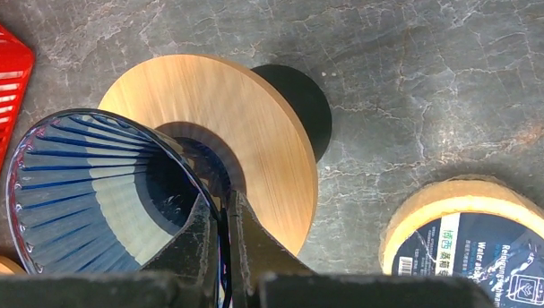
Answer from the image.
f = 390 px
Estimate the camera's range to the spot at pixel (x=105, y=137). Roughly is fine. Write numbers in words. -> Six inches.
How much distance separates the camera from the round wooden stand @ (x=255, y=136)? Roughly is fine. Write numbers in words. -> Seven inches.
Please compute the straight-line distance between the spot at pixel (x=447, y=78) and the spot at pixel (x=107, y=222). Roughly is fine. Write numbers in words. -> Nine inches.
